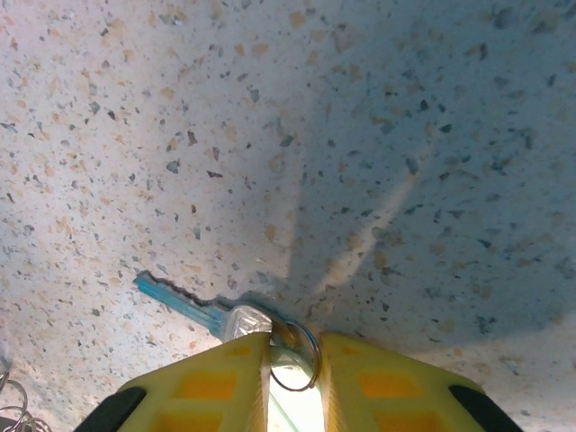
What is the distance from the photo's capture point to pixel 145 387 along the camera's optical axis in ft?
0.212

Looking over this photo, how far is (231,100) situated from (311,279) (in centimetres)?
4.5

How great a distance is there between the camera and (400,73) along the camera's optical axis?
0.206ft

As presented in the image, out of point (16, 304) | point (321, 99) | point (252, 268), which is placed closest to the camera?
point (321, 99)

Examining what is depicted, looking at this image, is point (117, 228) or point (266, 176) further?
point (117, 228)

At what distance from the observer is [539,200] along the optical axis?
62mm

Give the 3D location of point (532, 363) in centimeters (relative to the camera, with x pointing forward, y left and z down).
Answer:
(7.3, -5.1, 3.0)

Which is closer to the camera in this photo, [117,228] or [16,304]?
[117,228]

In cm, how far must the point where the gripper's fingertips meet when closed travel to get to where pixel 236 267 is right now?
2.7

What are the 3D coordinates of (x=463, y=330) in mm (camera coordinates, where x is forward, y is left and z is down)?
(76, -38, 24)

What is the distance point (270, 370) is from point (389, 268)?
0.143 ft

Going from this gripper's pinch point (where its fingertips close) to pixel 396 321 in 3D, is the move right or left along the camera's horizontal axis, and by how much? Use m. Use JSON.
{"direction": "right", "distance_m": 0.023}

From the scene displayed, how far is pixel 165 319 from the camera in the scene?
11.2 cm

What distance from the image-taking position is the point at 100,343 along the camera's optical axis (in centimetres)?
13.1

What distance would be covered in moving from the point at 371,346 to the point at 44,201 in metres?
0.109

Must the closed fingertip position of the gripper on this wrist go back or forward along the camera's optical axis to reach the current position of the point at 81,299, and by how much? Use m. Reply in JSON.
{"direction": "forward", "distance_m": 0.032}

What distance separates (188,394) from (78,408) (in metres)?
0.125

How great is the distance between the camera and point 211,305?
0.331ft

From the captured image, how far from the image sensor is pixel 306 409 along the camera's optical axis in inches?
4.04

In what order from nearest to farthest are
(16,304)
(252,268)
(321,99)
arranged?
(321,99), (252,268), (16,304)

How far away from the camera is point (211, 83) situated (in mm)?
77

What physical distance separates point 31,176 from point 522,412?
0.149 m

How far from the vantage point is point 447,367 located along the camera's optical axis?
0.265 feet

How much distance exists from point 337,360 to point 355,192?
0.036m

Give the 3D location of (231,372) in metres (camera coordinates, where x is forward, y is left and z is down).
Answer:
(0.071, 0.012, 0.031)

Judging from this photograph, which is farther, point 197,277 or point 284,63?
point 197,277

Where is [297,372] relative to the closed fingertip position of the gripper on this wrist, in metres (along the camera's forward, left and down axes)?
(0.005, -0.001, 0.008)
